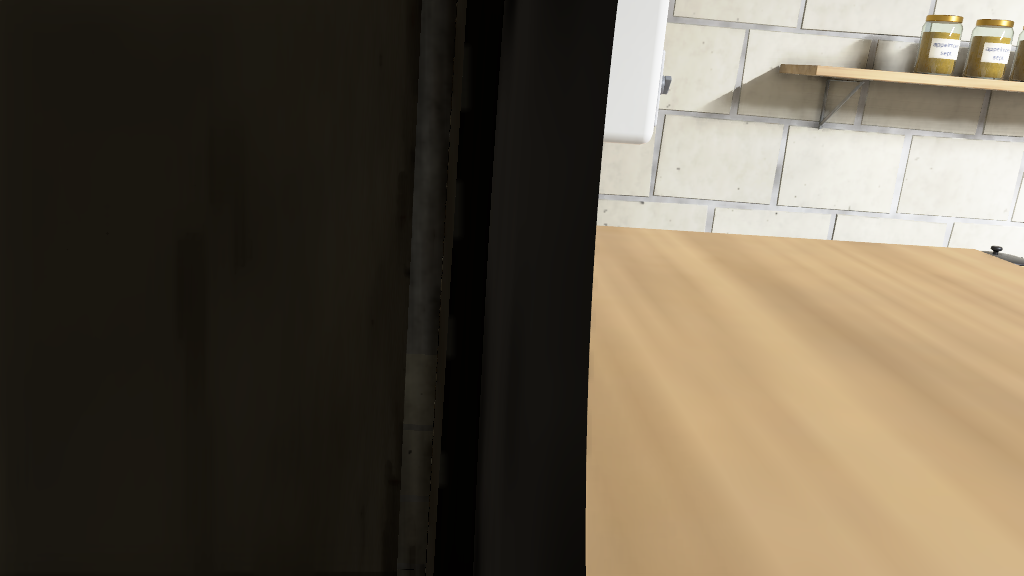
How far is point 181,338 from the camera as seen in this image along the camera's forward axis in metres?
0.240

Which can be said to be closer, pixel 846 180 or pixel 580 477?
pixel 580 477

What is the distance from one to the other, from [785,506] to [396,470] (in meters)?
1.734

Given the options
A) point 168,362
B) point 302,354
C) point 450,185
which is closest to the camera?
point 450,185

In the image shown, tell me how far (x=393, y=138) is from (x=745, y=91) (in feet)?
3.543

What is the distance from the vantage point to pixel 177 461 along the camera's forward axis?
0.797 ft

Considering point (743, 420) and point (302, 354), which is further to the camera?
point (302, 354)

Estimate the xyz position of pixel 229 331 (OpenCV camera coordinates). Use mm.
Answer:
(-103, 16, 295)

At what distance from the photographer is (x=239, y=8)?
0.285 meters

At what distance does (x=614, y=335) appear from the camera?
0.212m

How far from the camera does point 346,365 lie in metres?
0.685

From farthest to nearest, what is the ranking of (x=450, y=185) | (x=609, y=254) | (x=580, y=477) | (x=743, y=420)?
1. (x=609, y=254)
2. (x=743, y=420)
3. (x=450, y=185)
4. (x=580, y=477)

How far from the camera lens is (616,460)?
145 millimetres

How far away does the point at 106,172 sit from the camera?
7.13 inches

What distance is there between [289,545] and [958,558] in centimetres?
39.2

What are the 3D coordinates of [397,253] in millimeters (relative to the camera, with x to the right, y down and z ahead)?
(-193, -58, 1365)

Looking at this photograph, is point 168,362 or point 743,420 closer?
point 743,420

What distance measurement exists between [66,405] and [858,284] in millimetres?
247

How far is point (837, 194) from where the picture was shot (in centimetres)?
197.1

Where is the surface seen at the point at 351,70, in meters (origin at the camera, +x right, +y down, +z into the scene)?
(-0.121, -0.164, 0.609)

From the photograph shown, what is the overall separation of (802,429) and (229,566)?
240 mm

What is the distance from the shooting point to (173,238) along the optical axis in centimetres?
22.8

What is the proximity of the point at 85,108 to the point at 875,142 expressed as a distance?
2.041 metres
